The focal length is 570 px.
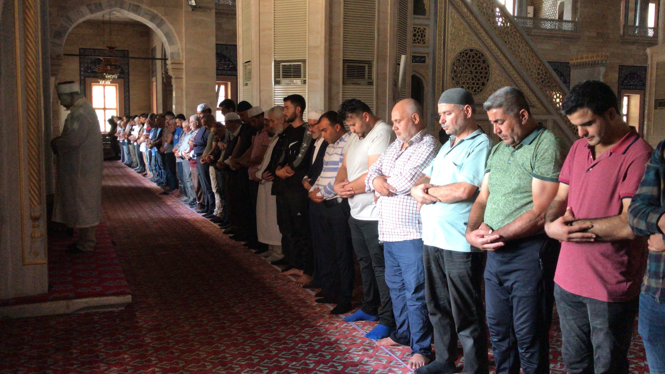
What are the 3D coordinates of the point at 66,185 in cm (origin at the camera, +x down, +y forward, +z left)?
(-1, 504, 236)

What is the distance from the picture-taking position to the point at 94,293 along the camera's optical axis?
410cm

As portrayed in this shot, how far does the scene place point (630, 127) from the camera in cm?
205

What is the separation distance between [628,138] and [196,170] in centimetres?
740

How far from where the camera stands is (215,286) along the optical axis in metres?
4.74

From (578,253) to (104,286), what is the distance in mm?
3448

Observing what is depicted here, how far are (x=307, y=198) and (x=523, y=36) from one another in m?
7.17

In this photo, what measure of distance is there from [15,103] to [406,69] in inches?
219

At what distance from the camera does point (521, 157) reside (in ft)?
7.88

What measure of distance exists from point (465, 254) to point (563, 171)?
647 mm

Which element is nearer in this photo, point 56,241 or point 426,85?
point 56,241

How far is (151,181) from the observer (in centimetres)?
1312

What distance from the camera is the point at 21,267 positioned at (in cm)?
402

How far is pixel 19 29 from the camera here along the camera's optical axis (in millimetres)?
3906

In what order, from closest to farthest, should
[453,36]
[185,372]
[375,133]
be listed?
[185,372] < [375,133] < [453,36]

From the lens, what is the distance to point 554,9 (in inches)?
797

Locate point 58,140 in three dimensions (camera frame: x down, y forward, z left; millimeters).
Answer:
(-403, 4953, 2390)

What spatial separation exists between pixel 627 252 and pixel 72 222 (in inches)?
179

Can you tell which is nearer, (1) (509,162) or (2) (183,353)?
(1) (509,162)

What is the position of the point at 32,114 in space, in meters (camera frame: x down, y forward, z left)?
(-0.51, 4.02, 2.12)

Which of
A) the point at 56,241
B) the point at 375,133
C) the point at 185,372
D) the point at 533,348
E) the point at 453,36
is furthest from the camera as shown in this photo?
the point at 453,36

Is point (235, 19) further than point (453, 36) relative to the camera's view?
Yes

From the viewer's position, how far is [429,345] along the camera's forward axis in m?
3.13
